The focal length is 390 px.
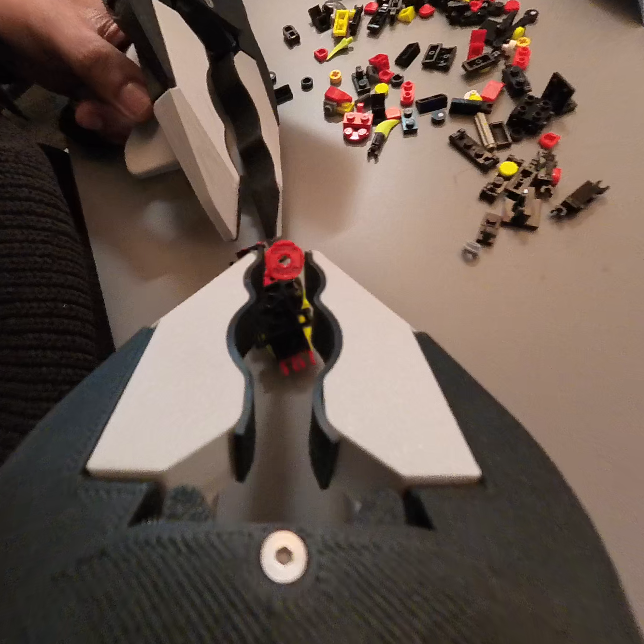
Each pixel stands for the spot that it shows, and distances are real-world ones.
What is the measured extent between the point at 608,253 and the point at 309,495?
172 millimetres

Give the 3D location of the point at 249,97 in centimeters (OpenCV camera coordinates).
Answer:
(-3.8, -11.5, 18.6)

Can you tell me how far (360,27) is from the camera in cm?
24.7

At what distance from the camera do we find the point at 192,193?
0.219 metres

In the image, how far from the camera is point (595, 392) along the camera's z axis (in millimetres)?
173

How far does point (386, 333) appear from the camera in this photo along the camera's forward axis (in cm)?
9.6

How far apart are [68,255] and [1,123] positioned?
81mm

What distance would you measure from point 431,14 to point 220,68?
152 mm

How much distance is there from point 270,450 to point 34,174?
0.160 metres

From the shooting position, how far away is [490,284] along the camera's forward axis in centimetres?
18.9

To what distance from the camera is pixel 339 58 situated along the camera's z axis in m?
0.240

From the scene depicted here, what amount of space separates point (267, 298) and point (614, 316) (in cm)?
14.9

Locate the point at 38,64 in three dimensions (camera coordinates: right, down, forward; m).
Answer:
(-0.150, -0.137, 0.181)

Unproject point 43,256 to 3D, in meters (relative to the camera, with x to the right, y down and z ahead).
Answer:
(-0.118, -0.028, 0.151)

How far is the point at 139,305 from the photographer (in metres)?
0.200

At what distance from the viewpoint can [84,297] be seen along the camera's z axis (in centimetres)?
16.8

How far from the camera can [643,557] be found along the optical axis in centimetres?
15.6

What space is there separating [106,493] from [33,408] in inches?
4.60
